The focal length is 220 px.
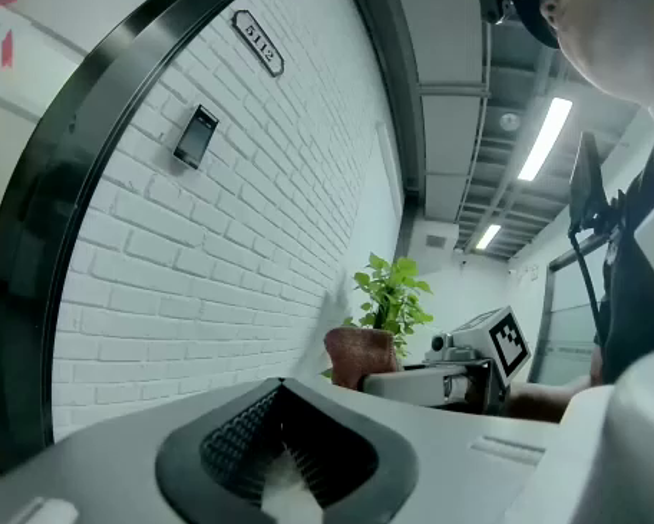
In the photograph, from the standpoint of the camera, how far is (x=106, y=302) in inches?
11.85

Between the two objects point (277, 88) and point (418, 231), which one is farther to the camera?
point (418, 231)

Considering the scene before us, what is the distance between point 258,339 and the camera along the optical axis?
81.3cm

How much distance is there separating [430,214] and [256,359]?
162.25 inches

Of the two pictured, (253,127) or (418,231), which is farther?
(418,231)

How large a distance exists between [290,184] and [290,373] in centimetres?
99.6

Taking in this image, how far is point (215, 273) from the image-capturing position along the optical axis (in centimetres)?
57.2

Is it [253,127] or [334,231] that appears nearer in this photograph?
[253,127]

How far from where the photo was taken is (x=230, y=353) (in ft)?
2.208

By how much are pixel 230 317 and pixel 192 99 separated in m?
0.649

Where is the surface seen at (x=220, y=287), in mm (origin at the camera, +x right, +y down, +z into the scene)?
(-320, 77, 595)

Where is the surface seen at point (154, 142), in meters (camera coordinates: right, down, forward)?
(-0.360, -0.272, 0.347)

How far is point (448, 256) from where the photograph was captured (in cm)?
434.4

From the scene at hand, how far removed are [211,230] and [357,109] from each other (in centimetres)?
140.0

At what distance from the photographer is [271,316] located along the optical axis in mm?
866

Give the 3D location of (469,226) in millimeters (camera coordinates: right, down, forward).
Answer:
(3099, -786, 4444)

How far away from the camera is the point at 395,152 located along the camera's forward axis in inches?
108.85

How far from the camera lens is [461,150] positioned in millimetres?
2279

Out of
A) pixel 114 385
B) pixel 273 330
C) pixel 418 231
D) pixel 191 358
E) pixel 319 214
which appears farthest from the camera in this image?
pixel 418 231

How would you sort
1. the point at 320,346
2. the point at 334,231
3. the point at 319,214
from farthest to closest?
the point at 320,346, the point at 334,231, the point at 319,214

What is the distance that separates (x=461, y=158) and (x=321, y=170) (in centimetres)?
230.9

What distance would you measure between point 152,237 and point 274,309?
1.916ft

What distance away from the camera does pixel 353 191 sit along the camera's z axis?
148.8cm
